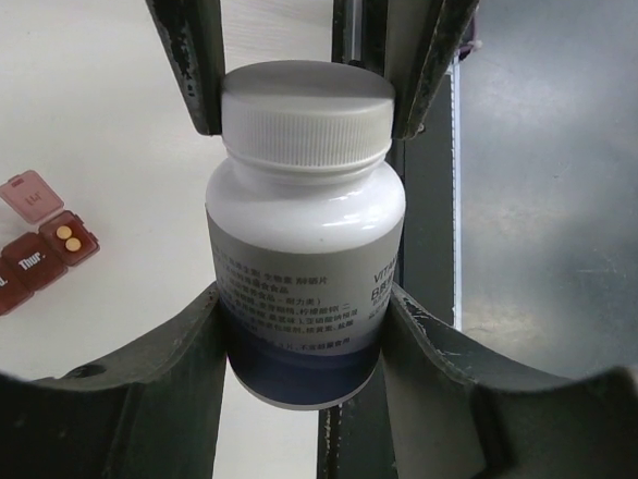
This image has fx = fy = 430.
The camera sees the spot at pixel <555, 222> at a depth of 0.493 meters.
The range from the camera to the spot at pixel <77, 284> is 0.333 meters.
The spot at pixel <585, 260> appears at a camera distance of 0.500 meters.
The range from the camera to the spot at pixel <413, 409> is 0.095 meters.
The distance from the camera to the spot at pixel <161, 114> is 0.372 meters.
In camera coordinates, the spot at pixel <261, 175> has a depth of 0.092 meters.
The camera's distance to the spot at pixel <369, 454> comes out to 0.385 meters.
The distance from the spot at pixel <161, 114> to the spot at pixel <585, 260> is 0.488 meters.
